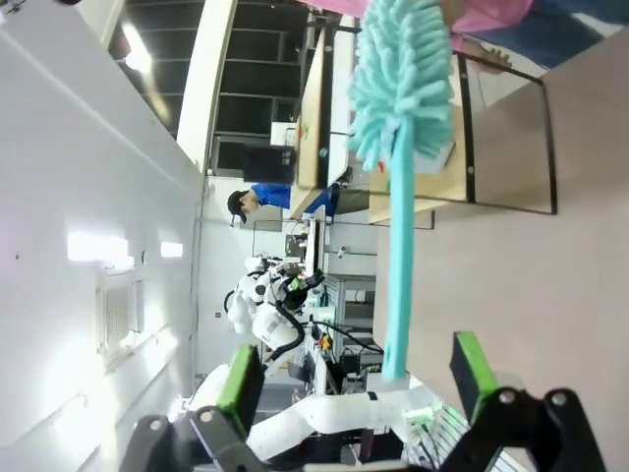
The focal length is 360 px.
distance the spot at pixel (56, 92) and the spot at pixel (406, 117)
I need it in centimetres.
Around 237.3 centimetres
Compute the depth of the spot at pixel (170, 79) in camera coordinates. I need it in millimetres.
Around 5465 millimetres
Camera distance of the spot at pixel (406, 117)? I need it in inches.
Around 8.9 inches
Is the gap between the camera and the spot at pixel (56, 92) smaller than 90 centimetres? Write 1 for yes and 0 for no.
0
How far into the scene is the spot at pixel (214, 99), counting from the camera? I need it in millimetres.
Around 5818 millimetres
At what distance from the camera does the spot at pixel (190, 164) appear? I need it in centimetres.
Around 525.7 centimetres
